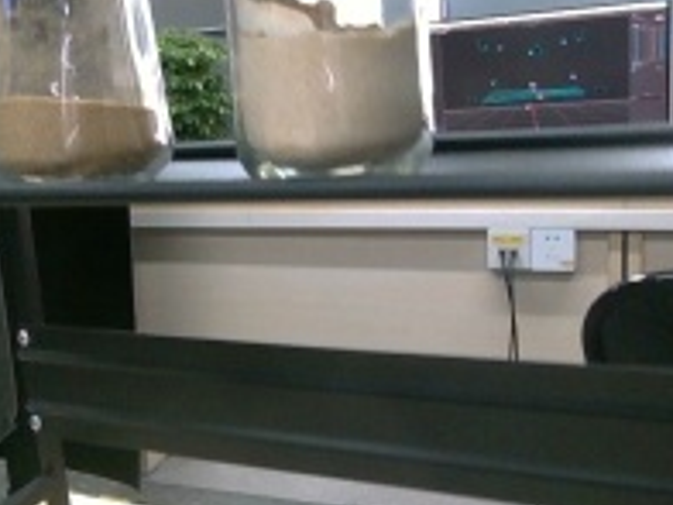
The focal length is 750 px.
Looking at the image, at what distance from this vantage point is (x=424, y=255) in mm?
1630

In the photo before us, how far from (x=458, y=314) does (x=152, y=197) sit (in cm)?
146.1

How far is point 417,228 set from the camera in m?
1.621

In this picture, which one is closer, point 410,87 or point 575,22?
point 410,87

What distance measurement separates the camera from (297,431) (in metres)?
0.330

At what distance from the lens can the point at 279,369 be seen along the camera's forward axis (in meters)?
0.329

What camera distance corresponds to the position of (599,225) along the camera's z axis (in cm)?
148.2

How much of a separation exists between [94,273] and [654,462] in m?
1.565

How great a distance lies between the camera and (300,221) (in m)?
1.712

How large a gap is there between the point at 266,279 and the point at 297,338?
0.157 m

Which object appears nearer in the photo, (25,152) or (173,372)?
(25,152)

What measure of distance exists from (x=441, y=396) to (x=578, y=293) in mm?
1320

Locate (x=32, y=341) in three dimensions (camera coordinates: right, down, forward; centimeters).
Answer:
(-15.7, 4.6, 38.0)

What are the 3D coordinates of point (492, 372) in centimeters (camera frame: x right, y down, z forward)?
(6.1, 4.7, 29.6)

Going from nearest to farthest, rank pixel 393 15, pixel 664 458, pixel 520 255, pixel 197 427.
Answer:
pixel 393 15 < pixel 664 458 < pixel 197 427 < pixel 520 255

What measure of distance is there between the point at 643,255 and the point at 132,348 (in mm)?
1300

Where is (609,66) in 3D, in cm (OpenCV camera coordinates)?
(63.1, -43.1, 174.1)

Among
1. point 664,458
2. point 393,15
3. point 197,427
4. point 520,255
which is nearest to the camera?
point 393,15

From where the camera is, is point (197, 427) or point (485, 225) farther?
point (485, 225)

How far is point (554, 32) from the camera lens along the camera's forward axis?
5.737 feet

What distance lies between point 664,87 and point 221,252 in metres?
1.096

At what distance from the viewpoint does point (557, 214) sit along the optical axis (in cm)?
151.1

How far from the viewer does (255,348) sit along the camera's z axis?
1.101ft
